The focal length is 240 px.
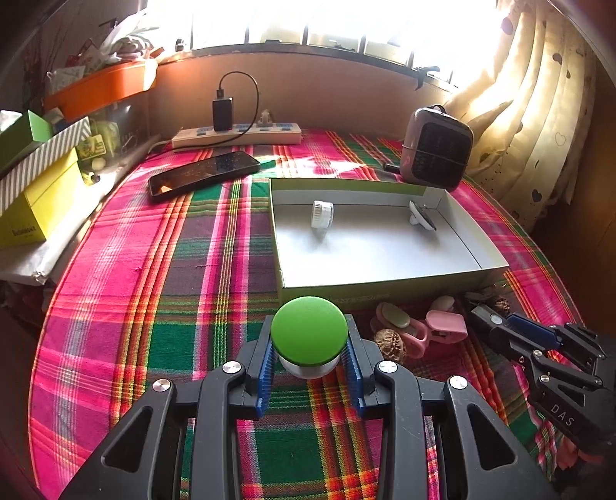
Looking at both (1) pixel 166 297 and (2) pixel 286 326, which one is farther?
(1) pixel 166 297

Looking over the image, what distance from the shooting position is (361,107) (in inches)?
19.80

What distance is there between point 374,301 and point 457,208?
202 mm

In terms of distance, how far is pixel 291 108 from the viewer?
0.495m

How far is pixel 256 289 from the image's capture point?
186mm

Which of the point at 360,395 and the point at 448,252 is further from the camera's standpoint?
the point at 448,252

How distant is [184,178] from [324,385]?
29.6 centimetres

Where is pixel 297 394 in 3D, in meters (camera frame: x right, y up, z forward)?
(-0.007, -0.084, 0.134)

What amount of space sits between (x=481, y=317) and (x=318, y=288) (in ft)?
0.460

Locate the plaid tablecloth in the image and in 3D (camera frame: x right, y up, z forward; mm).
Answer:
(162, 308), at (-116, -37, 161)

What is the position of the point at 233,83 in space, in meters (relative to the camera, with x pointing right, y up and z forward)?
(-0.178, 0.426, 0.430)

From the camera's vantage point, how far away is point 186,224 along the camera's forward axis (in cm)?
23.2

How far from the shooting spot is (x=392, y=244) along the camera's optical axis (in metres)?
0.240

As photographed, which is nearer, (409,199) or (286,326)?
(286,326)

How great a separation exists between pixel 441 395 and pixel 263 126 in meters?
0.493

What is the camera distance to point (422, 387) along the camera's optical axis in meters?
0.068

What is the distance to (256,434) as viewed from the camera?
0.113m

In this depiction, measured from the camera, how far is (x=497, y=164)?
0.563 m
